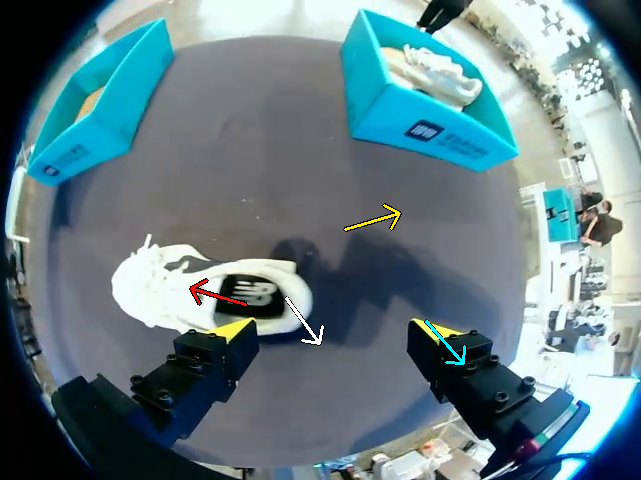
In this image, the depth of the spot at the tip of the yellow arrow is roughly 14 in.
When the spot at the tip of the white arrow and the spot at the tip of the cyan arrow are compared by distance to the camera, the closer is the spot at the tip of the cyan arrow.
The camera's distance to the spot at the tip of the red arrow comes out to 6 in.
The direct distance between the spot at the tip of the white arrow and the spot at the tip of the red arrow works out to 8 in.
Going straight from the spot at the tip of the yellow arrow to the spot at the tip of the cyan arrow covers 12 in.
